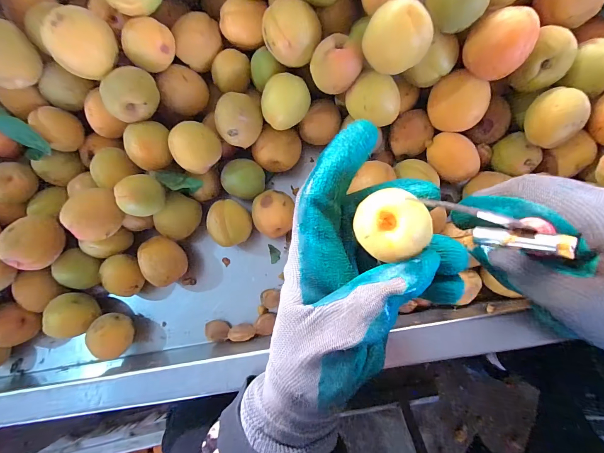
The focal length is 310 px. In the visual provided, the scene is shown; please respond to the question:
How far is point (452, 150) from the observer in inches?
10.04

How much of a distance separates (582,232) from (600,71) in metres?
0.161

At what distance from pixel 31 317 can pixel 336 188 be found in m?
0.322

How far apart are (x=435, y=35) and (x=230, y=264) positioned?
10.03 inches

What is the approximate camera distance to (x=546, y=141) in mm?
231

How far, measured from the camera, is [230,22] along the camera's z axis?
0.250m

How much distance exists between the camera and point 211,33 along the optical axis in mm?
255

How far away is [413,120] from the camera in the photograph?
264 millimetres

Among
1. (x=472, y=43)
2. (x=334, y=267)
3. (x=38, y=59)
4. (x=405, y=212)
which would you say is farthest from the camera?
(x=38, y=59)

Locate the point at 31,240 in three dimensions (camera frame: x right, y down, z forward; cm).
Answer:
(-23.3, 1.2, 26.5)

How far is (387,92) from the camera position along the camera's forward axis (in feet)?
0.781

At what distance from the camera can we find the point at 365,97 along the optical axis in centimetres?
23.6

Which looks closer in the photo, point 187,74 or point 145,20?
point 145,20

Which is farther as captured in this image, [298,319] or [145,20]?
[145,20]

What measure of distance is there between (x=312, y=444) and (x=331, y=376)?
60mm

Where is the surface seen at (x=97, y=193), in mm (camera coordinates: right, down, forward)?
(-173, -28, 259)

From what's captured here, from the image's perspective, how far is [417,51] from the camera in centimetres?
20.7

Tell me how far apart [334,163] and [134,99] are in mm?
178

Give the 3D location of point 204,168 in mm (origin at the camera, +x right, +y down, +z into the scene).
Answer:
(-83, -50, 263)

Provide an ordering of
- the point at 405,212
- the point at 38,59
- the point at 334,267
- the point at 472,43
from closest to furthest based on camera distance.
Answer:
1. the point at 405,212
2. the point at 334,267
3. the point at 472,43
4. the point at 38,59

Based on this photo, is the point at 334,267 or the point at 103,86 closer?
the point at 334,267

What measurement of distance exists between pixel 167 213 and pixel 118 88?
0.105 m

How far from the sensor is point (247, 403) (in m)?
0.179
